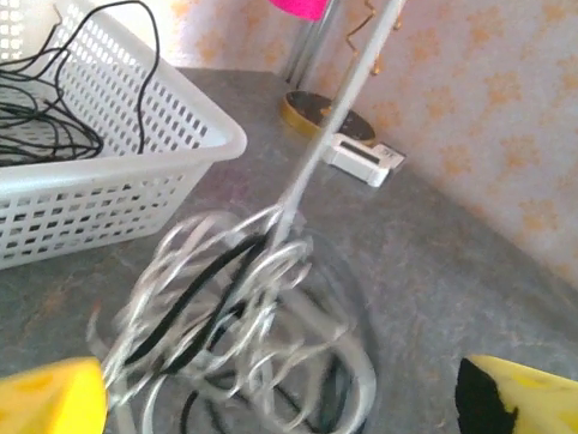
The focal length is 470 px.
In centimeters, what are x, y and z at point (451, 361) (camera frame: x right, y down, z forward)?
(13.7, 12.2, 40.1)

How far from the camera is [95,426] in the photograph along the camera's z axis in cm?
9.1

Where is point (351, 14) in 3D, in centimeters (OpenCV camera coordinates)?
(10.8, -34.7, 80.3)

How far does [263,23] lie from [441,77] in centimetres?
30.1

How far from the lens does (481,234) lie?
2.080 feet

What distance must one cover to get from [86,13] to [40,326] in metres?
0.32

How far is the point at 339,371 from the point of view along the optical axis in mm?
344

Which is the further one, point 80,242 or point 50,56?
point 50,56

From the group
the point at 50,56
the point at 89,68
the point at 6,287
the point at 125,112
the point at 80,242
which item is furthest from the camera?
the point at 50,56

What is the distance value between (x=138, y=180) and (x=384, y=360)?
9.16 inches

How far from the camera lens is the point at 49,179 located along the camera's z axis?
0.743ft

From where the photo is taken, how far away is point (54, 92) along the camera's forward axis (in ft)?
1.56

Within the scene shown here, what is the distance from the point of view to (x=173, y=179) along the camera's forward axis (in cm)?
31.6

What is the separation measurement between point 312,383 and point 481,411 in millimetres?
252

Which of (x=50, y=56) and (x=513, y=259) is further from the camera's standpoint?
(x=513, y=259)

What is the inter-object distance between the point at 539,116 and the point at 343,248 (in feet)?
1.24

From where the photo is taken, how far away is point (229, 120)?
354mm

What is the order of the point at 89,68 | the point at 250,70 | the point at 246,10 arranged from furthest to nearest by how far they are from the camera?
the point at 250,70 > the point at 246,10 > the point at 89,68

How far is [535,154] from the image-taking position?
663 mm

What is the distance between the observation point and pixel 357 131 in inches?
28.20

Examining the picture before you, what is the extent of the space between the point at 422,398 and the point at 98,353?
232mm

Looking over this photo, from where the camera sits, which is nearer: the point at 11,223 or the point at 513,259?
the point at 11,223

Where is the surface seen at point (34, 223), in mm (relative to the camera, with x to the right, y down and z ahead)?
(-147, 4, 267)
